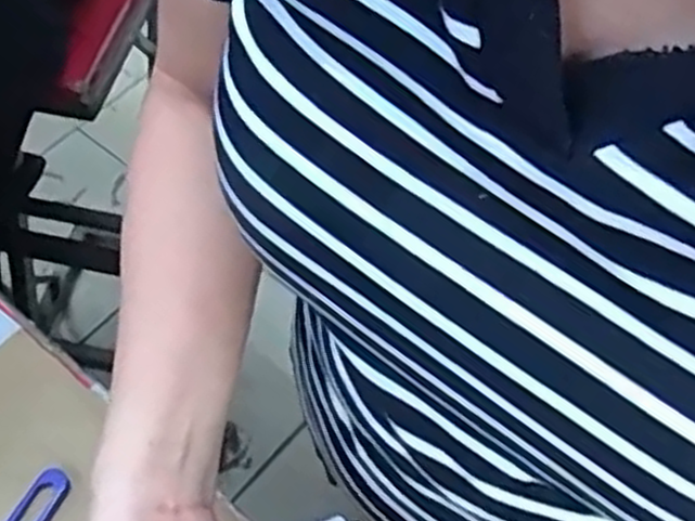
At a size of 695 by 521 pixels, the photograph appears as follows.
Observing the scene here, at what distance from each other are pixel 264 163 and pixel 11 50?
53.7 centimetres

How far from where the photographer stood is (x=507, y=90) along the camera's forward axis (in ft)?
0.704

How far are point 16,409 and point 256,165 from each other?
0.379 m

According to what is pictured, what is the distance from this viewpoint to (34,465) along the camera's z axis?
562 mm

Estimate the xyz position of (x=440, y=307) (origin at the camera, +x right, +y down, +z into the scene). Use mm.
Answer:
(31, 16, 290)

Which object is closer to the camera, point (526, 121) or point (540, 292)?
point (526, 121)

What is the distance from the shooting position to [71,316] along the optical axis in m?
1.441

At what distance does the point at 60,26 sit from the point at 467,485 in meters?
0.649

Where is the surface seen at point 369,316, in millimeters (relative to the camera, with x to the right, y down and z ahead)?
(7, 21, 310)

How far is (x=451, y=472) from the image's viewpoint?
336 mm

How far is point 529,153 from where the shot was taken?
219 mm

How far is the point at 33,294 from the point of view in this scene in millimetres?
1389

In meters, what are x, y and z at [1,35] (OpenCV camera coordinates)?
(-0.298, -0.194, 0.708)

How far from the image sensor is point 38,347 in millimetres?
623

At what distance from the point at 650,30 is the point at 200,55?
0.824ft

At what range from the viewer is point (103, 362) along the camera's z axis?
137.3 cm

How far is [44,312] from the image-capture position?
1.420 metres

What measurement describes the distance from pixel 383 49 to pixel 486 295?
0.088 m

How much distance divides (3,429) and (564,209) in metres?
0.478
